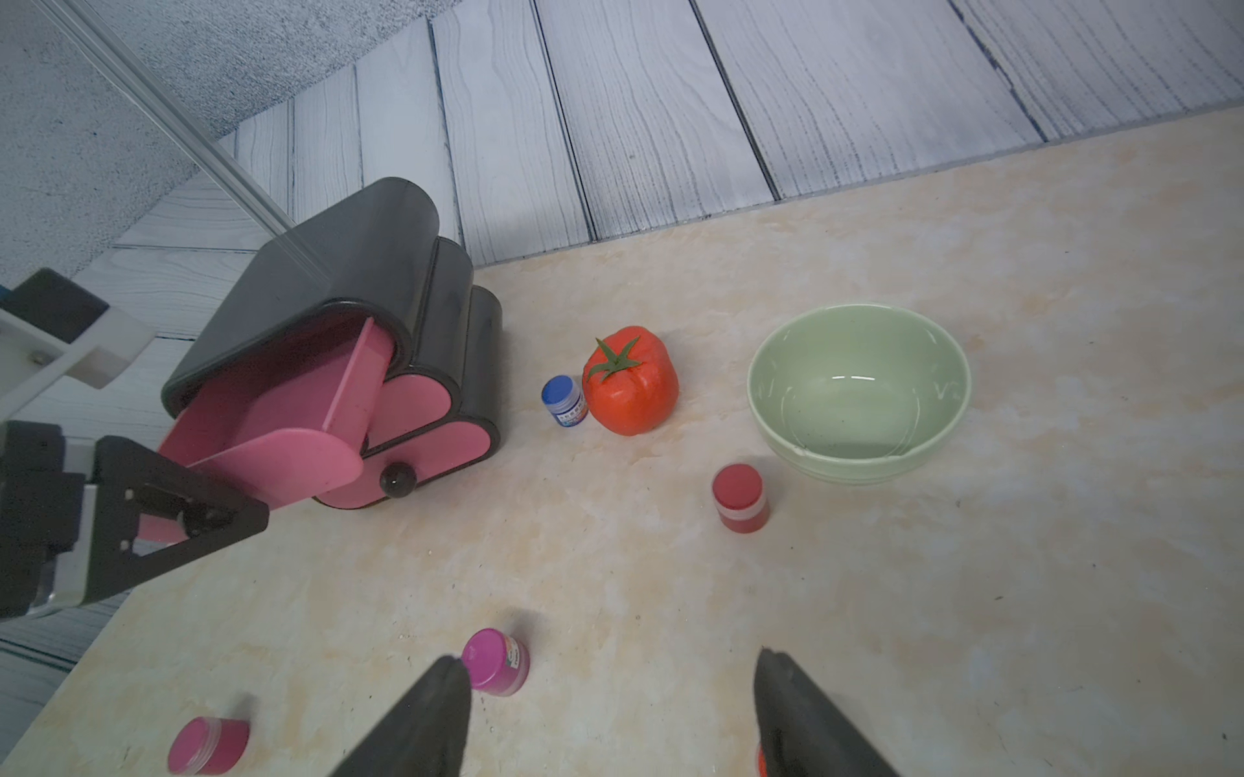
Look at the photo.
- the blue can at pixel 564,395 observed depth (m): 0.379
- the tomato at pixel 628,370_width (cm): 6.9
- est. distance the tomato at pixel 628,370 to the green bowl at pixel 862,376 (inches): 6.2
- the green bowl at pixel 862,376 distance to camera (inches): 11.5
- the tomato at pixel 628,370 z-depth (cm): 32.0
